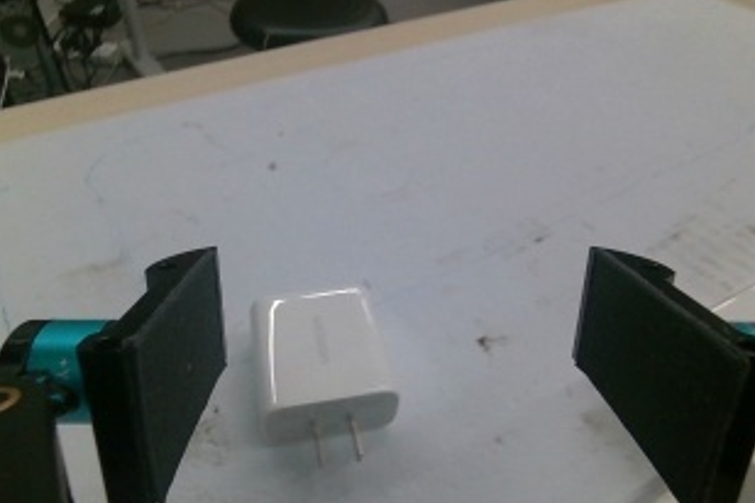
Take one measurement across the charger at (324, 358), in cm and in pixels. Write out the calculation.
True size ≈ 5.1 cm
Endpoints: (320, 292), (329, 429)
Size in pixels = sqrt((329 - 320)^2 + (429 - 292)^2) = 137 px
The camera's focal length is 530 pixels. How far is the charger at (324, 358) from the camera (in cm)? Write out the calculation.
Distance = focal length * true size / size in pixels = 530 * 5.1 / 137 = 19.7 cm
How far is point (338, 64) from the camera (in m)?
0.390
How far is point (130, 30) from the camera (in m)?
1.556
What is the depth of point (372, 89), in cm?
36.5
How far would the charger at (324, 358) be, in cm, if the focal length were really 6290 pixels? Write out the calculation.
Distance = focal length * true size / size in pixels = 6290 * 5.1 / 137 = 234.2 cm
